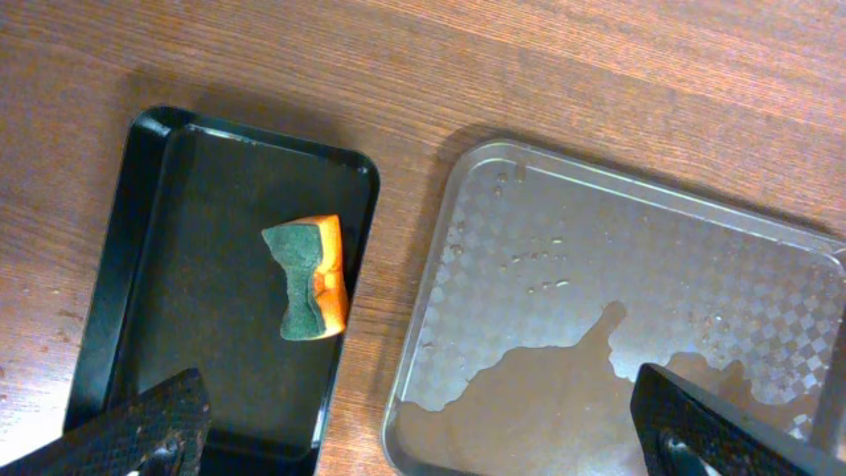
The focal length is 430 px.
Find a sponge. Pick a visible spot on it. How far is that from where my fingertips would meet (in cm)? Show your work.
Where the fingertips would meet: pixel (420, 390), depth ≈ 9.5 cm
Sponge: pixel (304, 239), depth ≈ 32.2 cm
Ahead = object depth - fingertip depth = 32.2 - 9.5 = 22.7 cm
Right of the fingertips ≈ -8.9 cm
Down from the fingertips ≈ -3.3 cm
Distance = sqrt(ahead^2 + right^2 + down^2) = sqrt(22.7^2 + (-8.9)^2 + (-3.3)^2) = 24.6 cm
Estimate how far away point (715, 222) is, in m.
0.391
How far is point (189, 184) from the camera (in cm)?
35.2
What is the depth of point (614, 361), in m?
0.387
